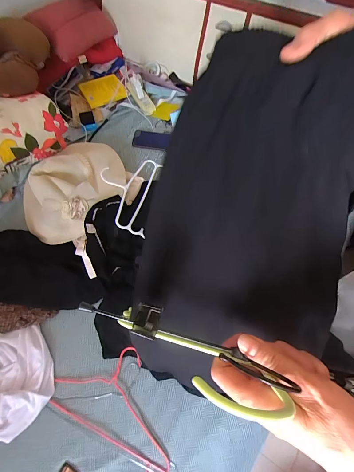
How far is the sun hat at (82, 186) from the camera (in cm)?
90.6
